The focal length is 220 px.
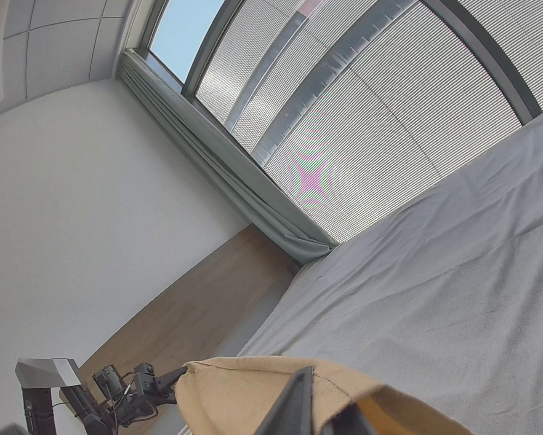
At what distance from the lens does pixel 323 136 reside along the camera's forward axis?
119.1 cm

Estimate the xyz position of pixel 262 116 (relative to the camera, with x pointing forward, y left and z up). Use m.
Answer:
(1.357, 0.071, 0.638)

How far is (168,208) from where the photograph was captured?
4.502 ft

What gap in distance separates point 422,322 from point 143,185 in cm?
159.7

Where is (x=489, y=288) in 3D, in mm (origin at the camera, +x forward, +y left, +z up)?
(226, -344, -102)

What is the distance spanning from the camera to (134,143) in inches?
59.92

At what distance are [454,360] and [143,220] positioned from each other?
1.472 m

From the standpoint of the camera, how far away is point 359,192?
46.54 inches

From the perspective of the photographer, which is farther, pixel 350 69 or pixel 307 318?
pixel 350 69

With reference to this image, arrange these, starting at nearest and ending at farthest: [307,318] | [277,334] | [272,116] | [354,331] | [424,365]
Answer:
[424,365]
[354,331]
[307,318]
[277,334]
[272,116]

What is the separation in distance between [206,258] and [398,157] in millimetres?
1195

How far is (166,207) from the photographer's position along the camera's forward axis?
1.374m

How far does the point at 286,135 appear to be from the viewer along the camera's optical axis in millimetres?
1311

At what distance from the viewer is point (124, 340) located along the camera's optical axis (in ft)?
2.640

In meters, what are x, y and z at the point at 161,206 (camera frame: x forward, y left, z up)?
(1.356, 0.699, 0.085)

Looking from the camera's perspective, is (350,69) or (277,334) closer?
(277,334)

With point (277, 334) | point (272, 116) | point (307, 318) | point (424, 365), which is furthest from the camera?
point (272, 116)

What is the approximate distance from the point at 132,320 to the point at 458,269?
1228 mm

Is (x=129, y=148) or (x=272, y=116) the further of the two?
(x=129, y=148)

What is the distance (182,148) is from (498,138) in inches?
76.35

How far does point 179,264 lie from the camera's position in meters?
1.190

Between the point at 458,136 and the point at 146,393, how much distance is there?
1.435 m

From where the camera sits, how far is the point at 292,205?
4.444 feet
